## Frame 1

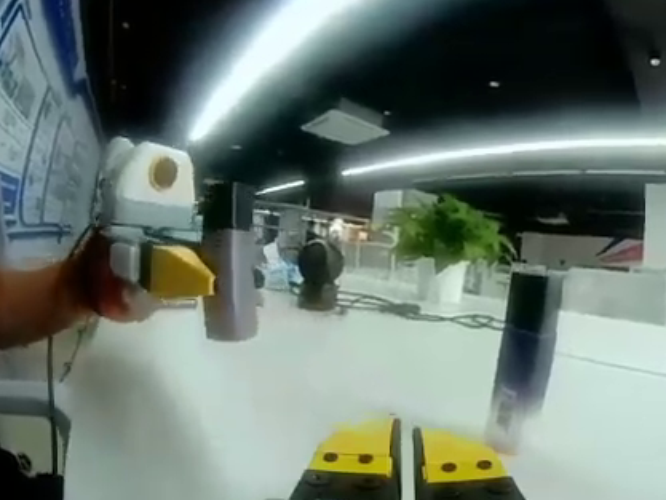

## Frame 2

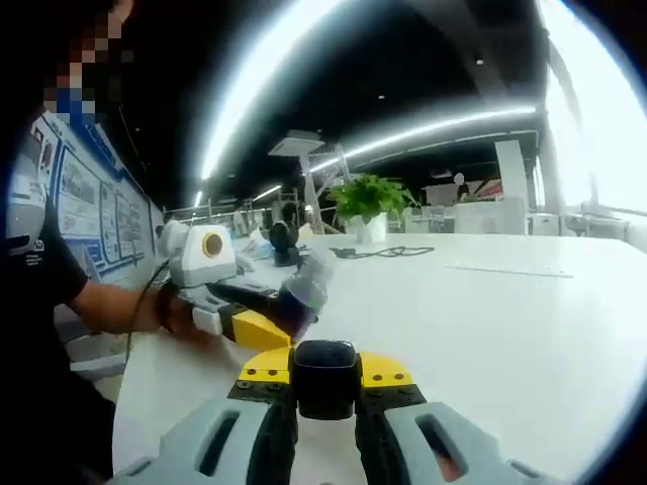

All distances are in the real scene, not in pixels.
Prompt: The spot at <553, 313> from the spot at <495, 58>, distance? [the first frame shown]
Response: 119.6 inches.

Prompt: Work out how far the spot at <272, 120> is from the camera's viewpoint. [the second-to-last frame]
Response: 172.4 inches.

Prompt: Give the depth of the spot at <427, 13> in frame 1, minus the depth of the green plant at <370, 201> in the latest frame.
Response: 46.4 inches.

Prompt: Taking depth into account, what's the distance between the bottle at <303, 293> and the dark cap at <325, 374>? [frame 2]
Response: 2.9 inches.

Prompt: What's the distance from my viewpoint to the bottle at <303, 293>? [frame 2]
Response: 6.0 inches.

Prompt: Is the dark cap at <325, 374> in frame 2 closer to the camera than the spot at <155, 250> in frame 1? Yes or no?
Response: Yes.

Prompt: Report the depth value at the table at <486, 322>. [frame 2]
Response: 7.3 inches.

